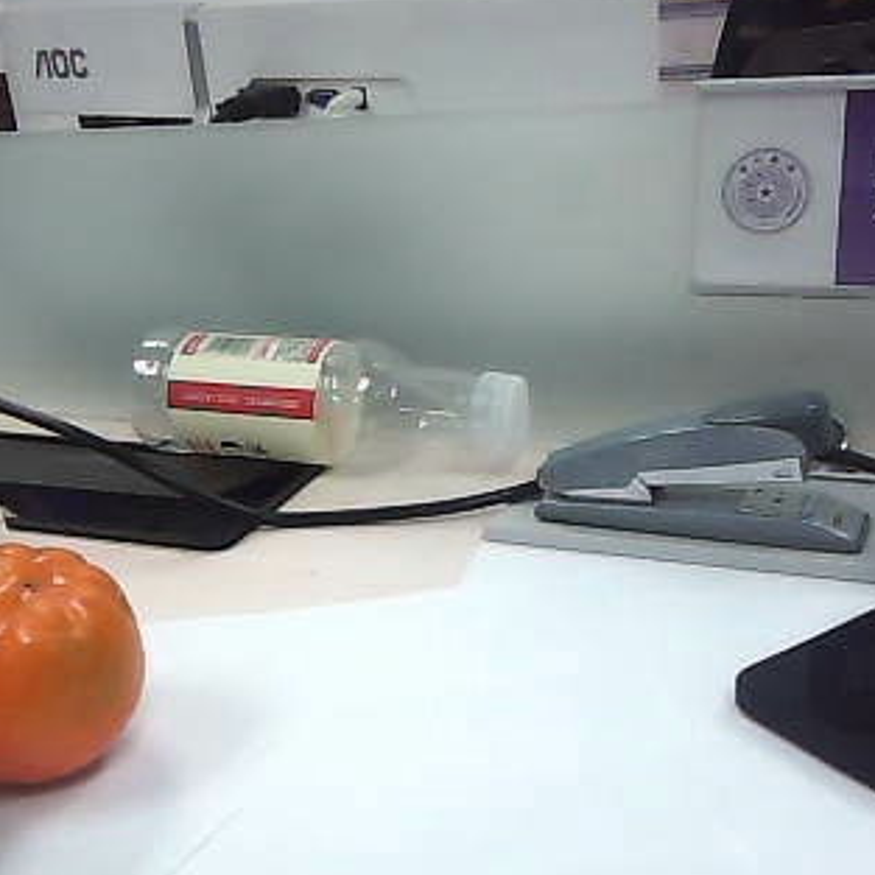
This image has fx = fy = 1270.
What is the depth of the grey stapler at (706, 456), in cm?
52.4
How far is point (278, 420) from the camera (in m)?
0.624
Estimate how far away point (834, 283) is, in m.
0.546
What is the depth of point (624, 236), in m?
0.578
